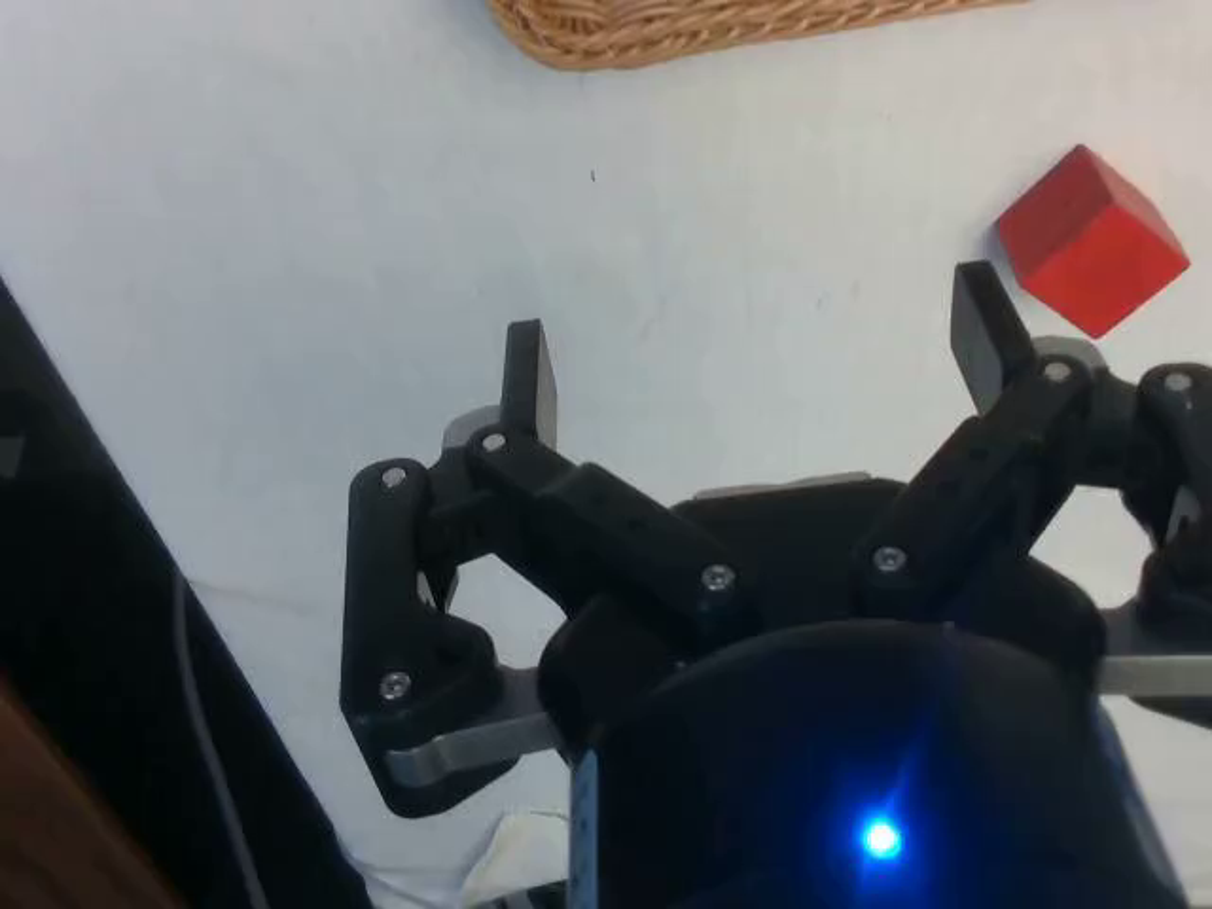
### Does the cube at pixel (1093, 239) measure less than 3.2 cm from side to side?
Nope.

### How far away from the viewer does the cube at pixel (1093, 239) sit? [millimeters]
459

